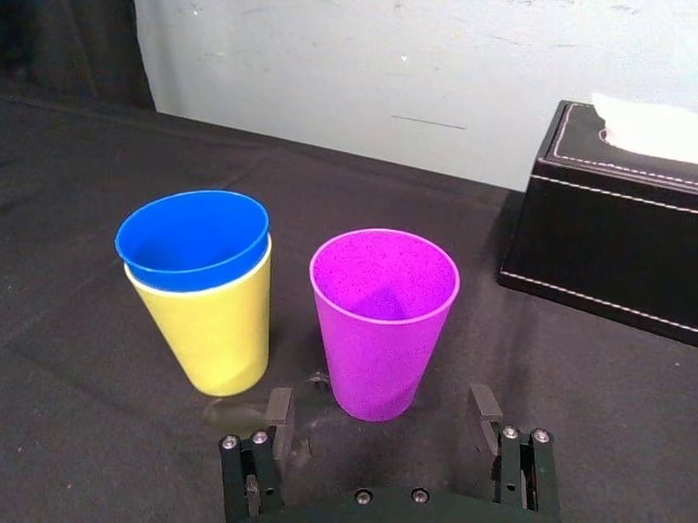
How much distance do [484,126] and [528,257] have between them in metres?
0.42

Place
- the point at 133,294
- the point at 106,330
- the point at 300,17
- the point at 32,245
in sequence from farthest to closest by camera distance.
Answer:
the point at 300,17
the point at 32,245
the point at 133,294
the point at 106,330

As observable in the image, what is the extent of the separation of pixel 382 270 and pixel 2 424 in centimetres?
20.3

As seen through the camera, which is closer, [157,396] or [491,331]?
[157,396]

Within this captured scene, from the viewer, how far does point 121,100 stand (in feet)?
2.51

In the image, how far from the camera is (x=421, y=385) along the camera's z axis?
23.6cm

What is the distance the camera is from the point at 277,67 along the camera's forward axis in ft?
2.43

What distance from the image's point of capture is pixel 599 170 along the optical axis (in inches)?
9.19

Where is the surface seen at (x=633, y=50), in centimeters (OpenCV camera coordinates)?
(33.6, -26.2, 51.1)

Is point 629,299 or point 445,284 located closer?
point 445,284

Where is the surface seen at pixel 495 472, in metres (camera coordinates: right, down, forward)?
(0.049, 0.070, 0.146)

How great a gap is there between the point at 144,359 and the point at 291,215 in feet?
0.56

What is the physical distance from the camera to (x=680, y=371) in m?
0.25

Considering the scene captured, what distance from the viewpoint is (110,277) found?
0.30m

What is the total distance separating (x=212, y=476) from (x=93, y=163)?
1.233 ft

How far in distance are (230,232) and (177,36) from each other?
0.76m

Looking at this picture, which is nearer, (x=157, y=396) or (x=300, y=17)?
(x=157, y=396)

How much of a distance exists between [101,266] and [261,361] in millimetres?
165

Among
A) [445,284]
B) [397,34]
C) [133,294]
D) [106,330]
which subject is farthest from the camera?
[397,34]

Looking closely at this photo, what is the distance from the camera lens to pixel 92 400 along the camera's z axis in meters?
0.22

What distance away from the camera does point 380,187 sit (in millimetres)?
409

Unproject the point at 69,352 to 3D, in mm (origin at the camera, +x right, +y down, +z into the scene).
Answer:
(-165, 49, 248)

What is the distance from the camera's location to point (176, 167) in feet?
1.43
